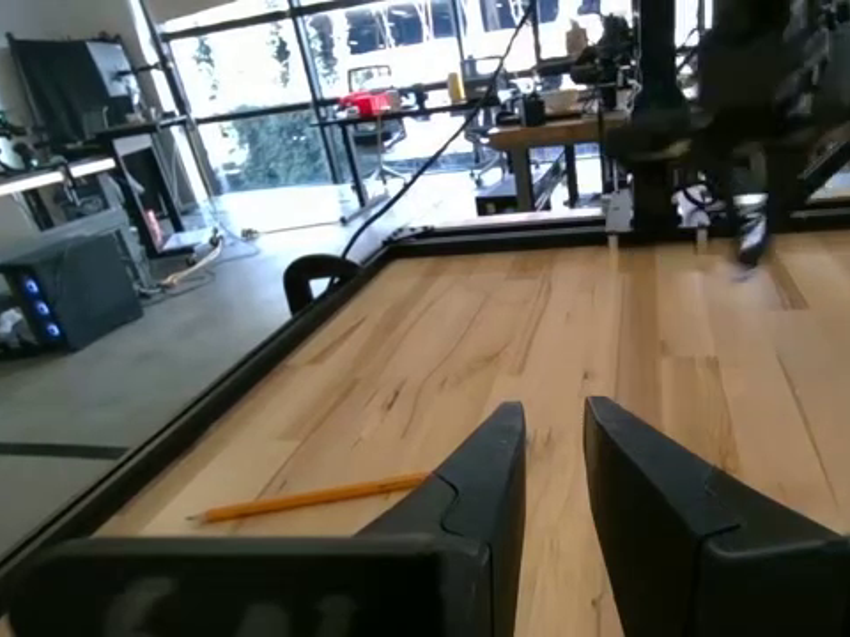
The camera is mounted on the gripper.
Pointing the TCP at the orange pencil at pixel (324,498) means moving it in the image down.
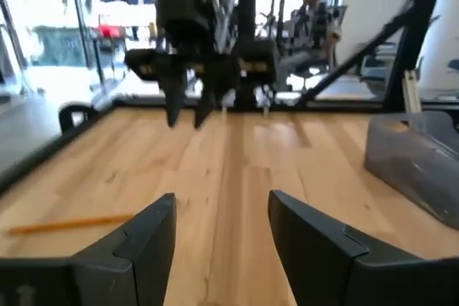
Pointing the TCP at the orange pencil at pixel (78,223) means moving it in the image down.
